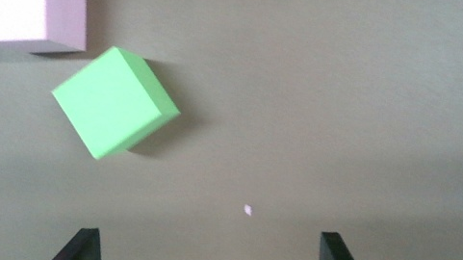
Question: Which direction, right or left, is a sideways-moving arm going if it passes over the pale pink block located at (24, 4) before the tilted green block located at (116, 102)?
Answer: Right

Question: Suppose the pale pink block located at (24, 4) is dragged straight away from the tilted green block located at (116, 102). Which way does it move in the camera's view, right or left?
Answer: Left

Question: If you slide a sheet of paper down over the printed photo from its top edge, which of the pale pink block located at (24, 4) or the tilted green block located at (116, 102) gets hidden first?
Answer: The pale pink block

